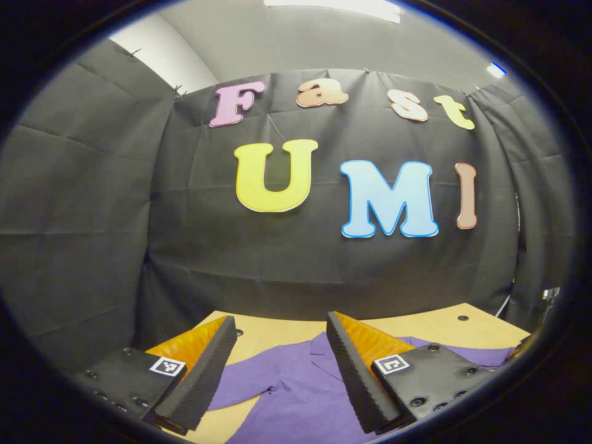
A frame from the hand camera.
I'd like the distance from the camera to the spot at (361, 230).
approximately 486 millimeters

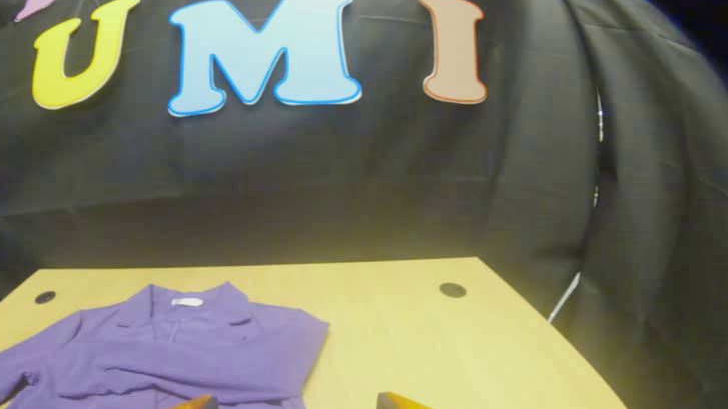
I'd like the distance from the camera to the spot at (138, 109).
approximately 487 millimeters

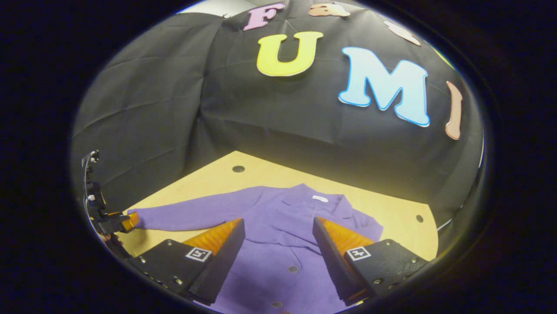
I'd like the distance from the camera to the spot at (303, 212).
approximately 387 millimeters

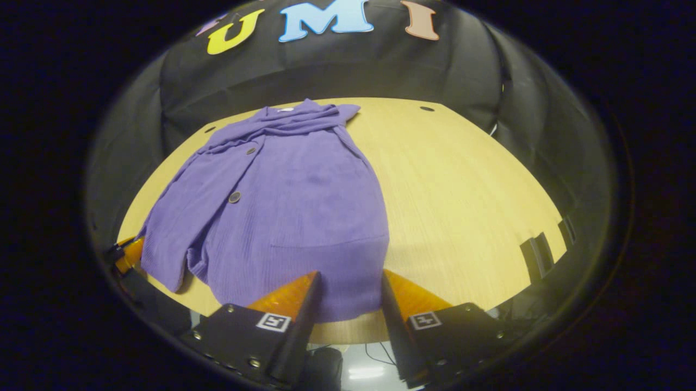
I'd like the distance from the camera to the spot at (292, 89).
approximately 531 millimeters

